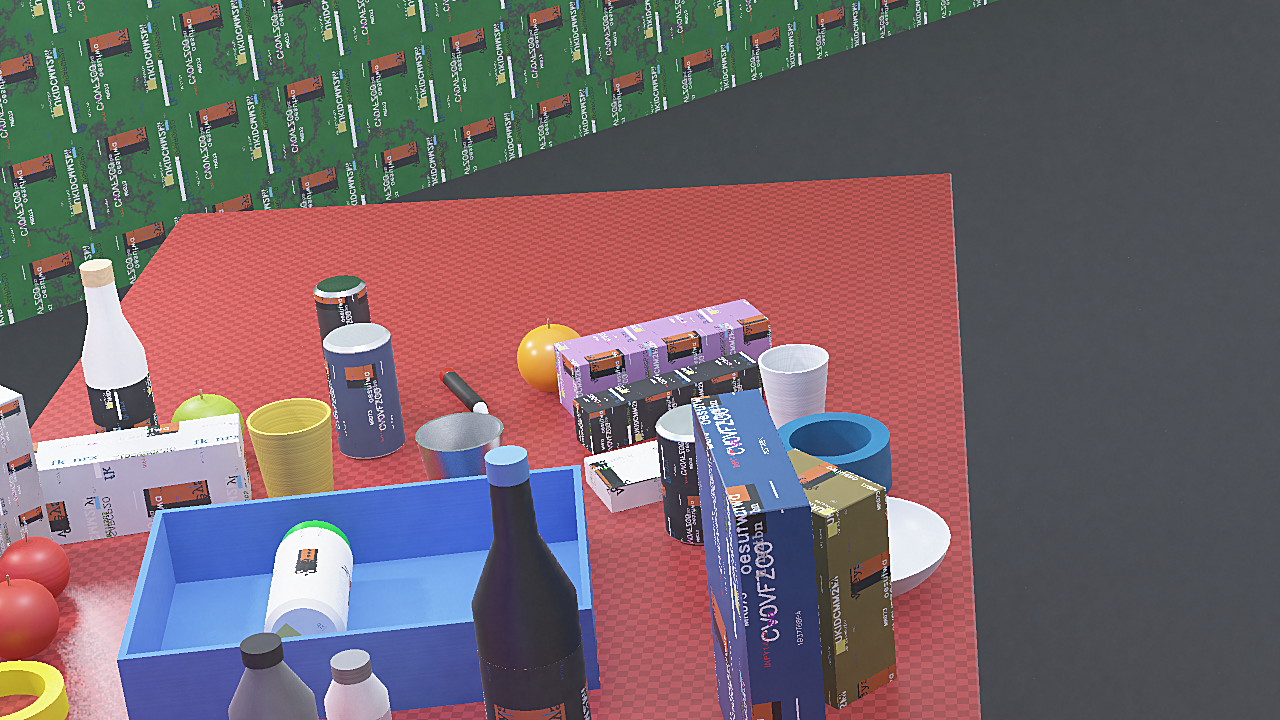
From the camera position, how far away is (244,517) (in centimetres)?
223.2

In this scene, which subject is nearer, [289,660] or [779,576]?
[779,576]

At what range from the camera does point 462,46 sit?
205.77 inches

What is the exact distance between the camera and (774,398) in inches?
94.27

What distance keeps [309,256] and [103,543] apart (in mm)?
709

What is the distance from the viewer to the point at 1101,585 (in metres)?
3.51

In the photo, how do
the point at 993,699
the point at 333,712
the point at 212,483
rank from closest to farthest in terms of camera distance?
the point at 333,712, the point at 212,483, the point at 993,699

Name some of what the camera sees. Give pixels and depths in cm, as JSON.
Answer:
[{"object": "jar", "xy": [310, 582], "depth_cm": 209.4}]

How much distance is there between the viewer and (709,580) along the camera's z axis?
1.93 m

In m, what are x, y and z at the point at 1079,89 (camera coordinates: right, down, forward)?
(0.958, -0.590, 5.463)

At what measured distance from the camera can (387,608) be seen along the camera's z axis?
217.8 cm

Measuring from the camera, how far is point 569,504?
2.25 m

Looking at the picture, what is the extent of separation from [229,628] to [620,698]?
0.38 meters

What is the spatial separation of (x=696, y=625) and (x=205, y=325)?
3.033ft

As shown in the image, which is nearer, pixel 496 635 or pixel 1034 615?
pixel 496 635

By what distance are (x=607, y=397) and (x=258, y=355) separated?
0.48 metres

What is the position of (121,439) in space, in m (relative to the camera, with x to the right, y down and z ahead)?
(-0.489, 0.075, 2.364)

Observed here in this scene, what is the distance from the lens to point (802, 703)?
177.2cm
